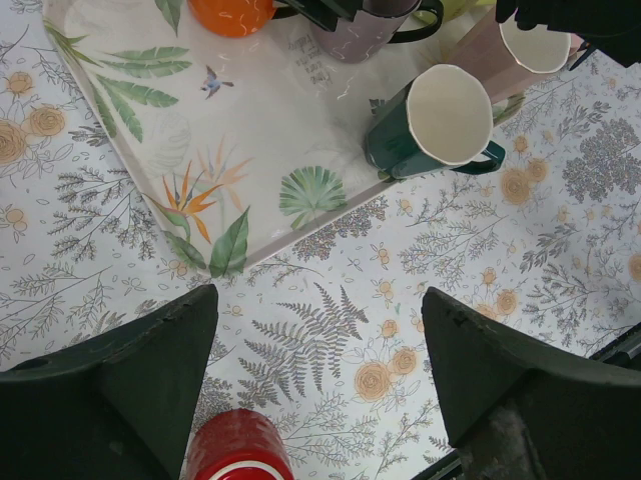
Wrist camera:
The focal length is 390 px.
<question>After a horizontal flip of this frame, like a selfie preview, where would the teal mug located at (433,129) appear: left or right?</question>
<answer>Left</answer>
<question>Which side edge of the frame is the teal mug located at (433,129) farthest from: left or right?</question>
<answer>Left</answer>
